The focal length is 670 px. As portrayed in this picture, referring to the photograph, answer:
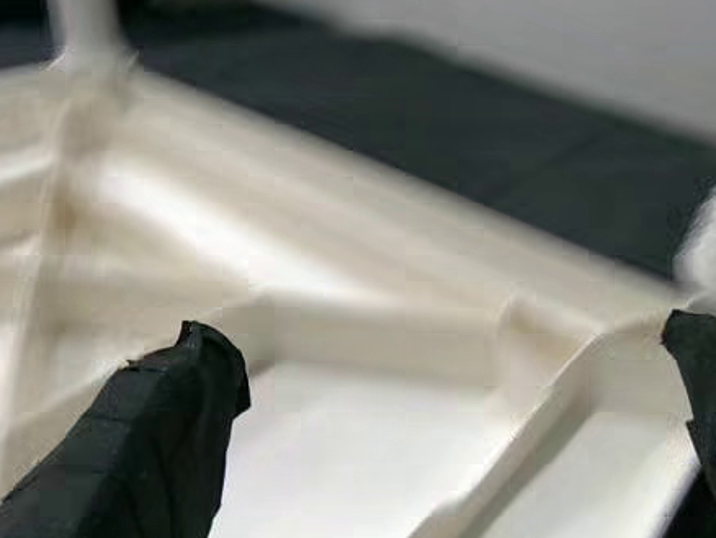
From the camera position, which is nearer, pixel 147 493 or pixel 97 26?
pixel 147 493

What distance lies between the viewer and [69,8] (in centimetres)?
46.9

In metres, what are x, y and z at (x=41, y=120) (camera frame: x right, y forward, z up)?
(-0.204, 0.447, 0.096)

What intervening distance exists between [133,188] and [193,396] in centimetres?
33.2

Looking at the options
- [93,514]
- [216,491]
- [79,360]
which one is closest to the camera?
[93,514]

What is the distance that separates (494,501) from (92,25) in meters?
0.42

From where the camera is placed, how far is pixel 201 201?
38.2 centimetres

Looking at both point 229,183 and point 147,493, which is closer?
point 147,493

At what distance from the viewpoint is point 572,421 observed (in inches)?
9.21

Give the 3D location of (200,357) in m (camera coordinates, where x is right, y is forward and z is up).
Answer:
(-0.021, 0.090, -0.012)

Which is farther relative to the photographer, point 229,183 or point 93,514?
point 229,183

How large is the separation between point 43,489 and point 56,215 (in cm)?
30.7

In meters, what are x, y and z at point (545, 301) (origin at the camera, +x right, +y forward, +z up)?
(0.081, 0.282, -0.014)

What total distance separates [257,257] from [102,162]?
0.498 ft

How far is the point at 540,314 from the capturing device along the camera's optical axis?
0.28 metres

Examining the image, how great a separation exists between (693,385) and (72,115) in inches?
17.06

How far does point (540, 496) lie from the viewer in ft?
0.68

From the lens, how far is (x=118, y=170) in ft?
1.35

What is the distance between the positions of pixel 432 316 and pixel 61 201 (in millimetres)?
203

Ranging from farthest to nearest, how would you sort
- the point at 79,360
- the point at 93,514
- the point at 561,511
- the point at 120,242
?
the point at 120,242 > the point at 79,360 > the point at 561,511 > the point at 93,514

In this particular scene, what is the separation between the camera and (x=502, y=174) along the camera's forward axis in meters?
0.42

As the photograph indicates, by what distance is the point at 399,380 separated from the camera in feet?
0.87

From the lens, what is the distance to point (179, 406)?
8.1cm
